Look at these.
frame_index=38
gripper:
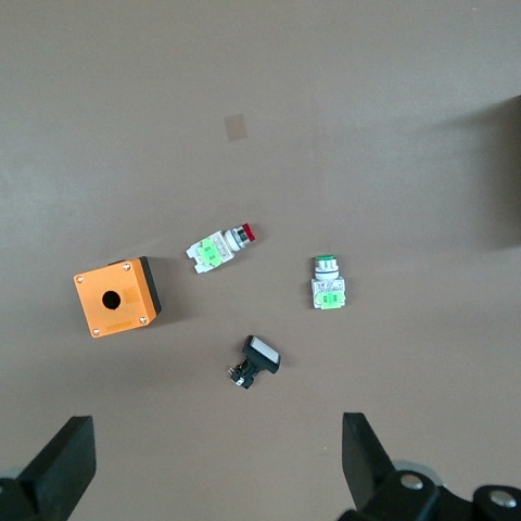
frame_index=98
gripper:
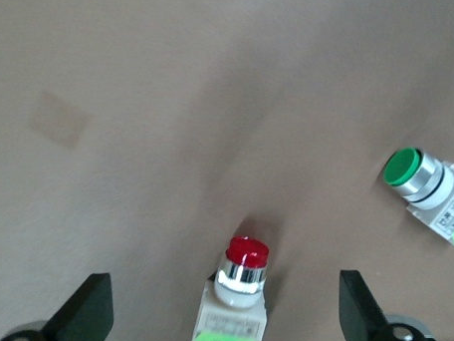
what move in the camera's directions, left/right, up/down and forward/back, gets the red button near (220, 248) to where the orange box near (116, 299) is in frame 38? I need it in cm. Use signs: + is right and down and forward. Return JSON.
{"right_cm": -12.4, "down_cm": 6.1, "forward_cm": -0.6}
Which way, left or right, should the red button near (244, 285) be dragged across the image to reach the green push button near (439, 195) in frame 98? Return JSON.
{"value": "right"}
